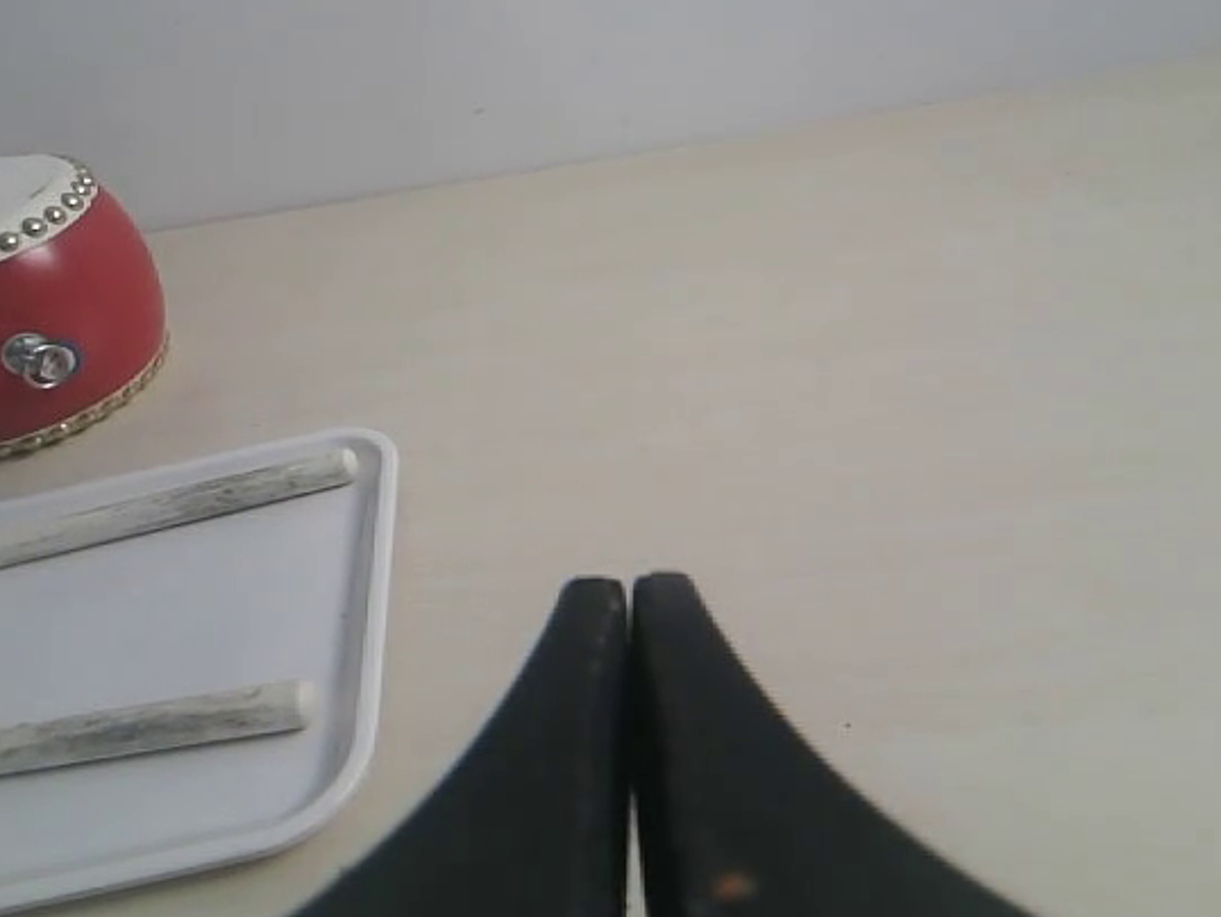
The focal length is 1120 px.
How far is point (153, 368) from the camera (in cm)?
54.7
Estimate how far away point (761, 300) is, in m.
0.508
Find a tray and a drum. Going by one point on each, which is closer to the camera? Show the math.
Tray: pixel (357, 600), depth ≈ 38.9 cm
Drum: pixel (21, 316), depth ≈ 47.8 cm
Depths: 38.9 < 47.8
Closer to the camera: tray
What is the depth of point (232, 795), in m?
0.334
